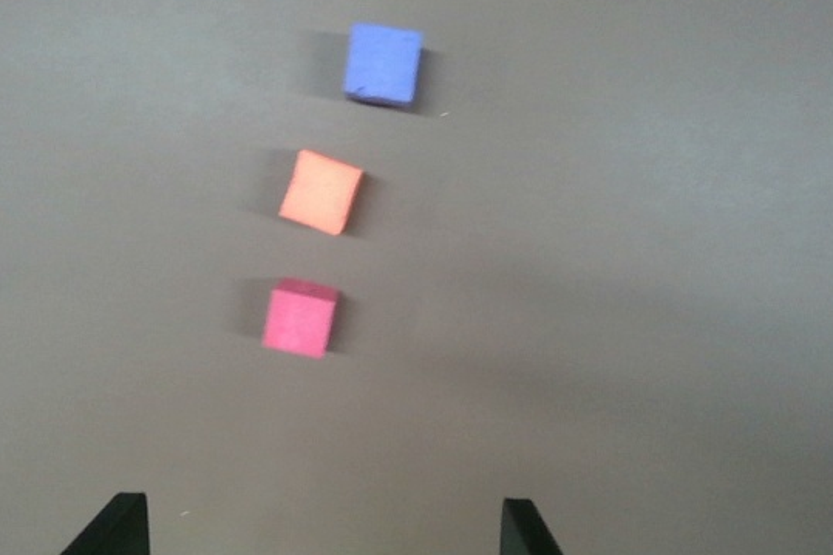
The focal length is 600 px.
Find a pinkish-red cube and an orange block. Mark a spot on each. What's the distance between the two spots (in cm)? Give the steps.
Pinkish-red cube: pixel (299, 319), depth ≈ 58.2 cm
Orange block: pixel (320, 194), depth ≈ 55.4 cm
Offset in the image plane ≈ 11.8 cm
Depth offset = 58.2 - 55.4 = 2.8 cm
Straight-line distance = √(offset in the image plane² + depth offset²) = √(11.8² + 2.8²) = 12.1 cm
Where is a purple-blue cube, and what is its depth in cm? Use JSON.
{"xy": [384, 62], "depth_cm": 52.6}
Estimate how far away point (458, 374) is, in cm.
65.2
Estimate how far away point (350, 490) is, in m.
0.689
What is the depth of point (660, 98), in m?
0.580
